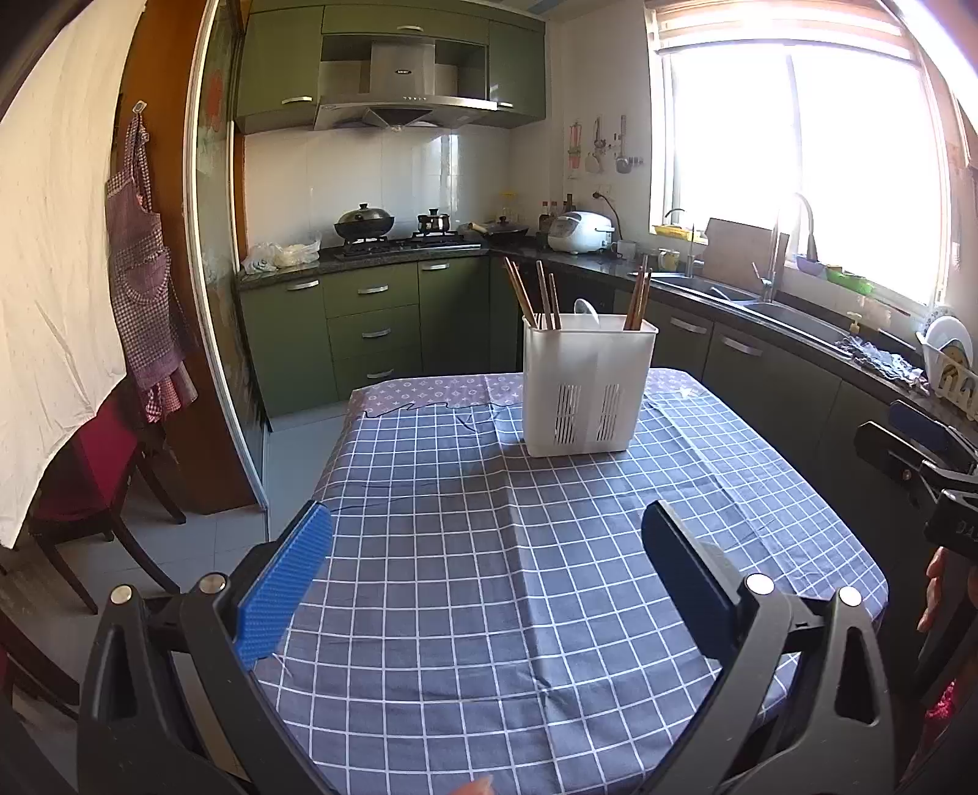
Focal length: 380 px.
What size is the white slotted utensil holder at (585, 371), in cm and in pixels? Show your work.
Physical size ≈ 16.4 cm
Edge pixels: (589, 452), (590, 314)
Apparent size = √((590 - 589)² + (452 - 314)²) = 138 px
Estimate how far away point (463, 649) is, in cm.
23.2
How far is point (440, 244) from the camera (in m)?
1.870
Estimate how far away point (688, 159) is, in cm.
132.8
